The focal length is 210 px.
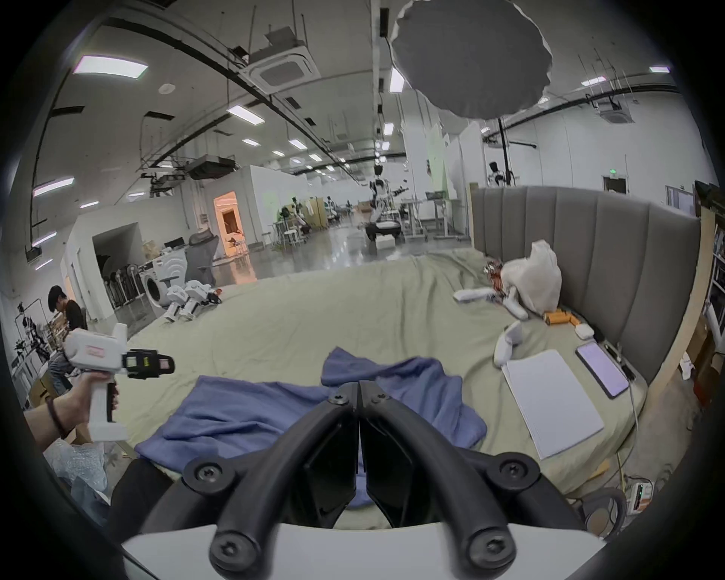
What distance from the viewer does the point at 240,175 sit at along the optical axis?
5750mm

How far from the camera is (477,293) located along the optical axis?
2.074 feet

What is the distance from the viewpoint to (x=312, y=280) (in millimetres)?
1060

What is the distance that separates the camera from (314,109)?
5.467 meters

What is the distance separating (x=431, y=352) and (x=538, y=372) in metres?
0.242

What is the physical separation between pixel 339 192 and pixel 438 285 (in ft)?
23.016

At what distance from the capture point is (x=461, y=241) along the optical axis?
327.8cm

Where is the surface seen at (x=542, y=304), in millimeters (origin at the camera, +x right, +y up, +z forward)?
(491, -37, 453)

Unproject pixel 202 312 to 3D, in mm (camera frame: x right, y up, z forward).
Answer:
(-835, -114, 914)

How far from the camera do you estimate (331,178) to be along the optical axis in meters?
6.757

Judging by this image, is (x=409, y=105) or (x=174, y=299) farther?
(x=409, y=105)

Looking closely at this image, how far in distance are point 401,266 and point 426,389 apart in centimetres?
75.4

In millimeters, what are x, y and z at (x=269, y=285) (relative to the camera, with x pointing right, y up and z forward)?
(-515, 27, 1116)

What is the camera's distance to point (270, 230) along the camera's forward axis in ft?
21.473

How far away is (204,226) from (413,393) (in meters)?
8.507

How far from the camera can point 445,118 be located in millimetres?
4866

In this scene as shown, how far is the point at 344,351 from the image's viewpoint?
511 mm

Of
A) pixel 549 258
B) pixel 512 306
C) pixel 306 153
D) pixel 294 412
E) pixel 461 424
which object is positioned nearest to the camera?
pixel 461 424

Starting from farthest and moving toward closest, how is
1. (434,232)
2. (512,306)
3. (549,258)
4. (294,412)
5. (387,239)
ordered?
1. (434,232)
2. (387,239)
3. (512,306)
4. (549,258)
5. (294,412)

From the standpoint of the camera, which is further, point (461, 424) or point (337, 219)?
point (337, 219)

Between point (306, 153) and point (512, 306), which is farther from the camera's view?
point (306, 153)

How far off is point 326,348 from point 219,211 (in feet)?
26.132

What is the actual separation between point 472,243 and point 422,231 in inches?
140.31
